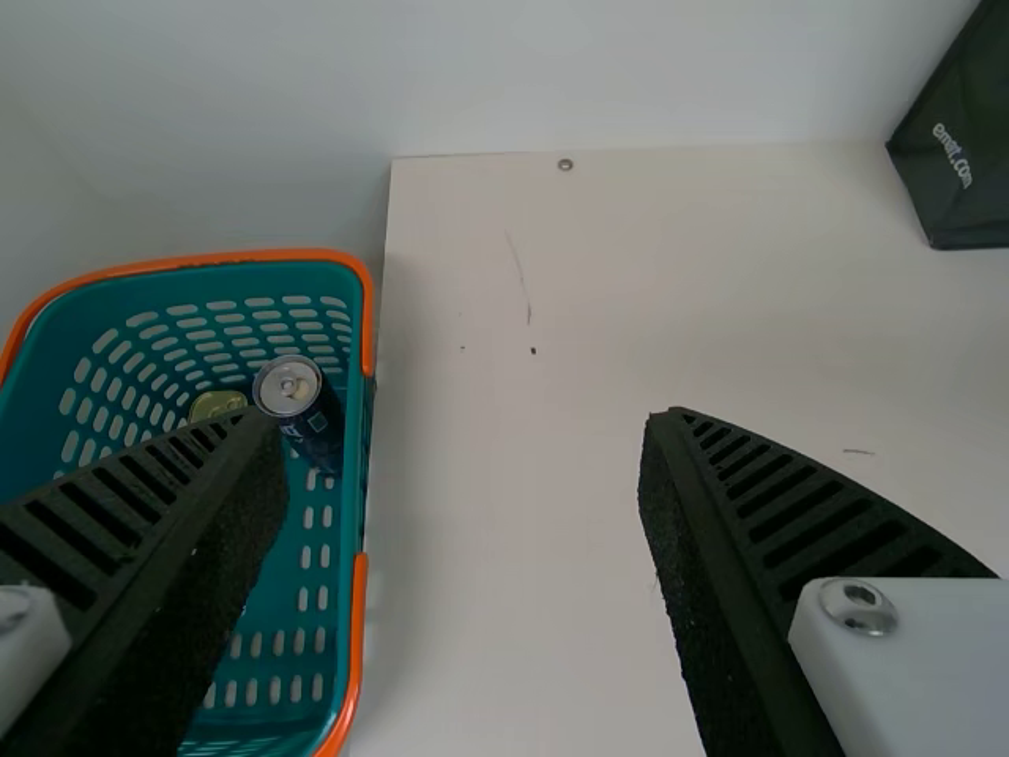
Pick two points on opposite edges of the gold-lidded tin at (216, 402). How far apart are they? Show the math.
Real size ≈ 5.1 cm
Endpoints: (190, 410), (243, 394)
Size in pixels = √((243 − 190)² + (410 − 394)²) = 55 px
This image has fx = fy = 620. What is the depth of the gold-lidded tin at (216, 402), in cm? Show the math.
Distance from the camera = focal length × real size / size in pixels = 620 × 5.1 / 55 = 57.5 cm
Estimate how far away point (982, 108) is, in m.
0.479
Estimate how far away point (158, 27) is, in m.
0.487
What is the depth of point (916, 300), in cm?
51.2
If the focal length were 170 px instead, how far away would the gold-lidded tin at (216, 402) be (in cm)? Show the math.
Distance from the camera = focal length × real size / size in pixels = 170 × 5.1 / 55 = 15.8 cm
